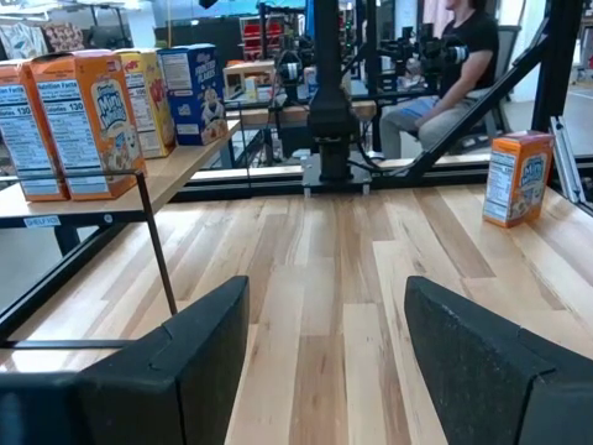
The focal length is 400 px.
Estimate, in the real 3D scene, the distance from the surface at (63, 326) to the surface at (292, 136). Tell me briefly.
1.655 meters or so.

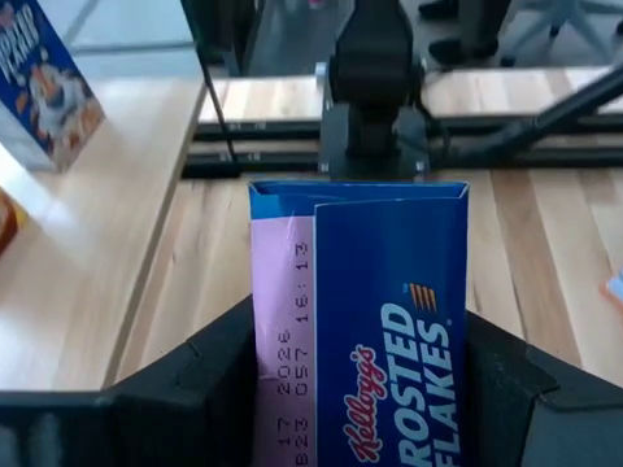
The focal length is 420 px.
Estimate, in the real 3D scene, the distance from the surface at (122, 305) to the surface at (327, 358). Tell me briefly.
0.235 meters or so.

